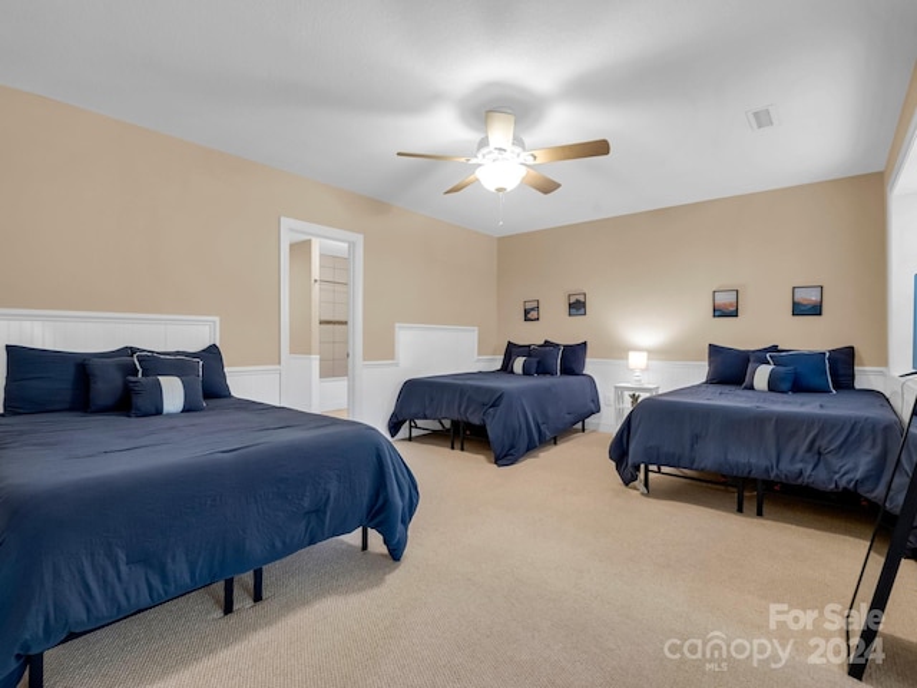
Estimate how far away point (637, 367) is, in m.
5.06
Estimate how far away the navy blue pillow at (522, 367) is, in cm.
543.8
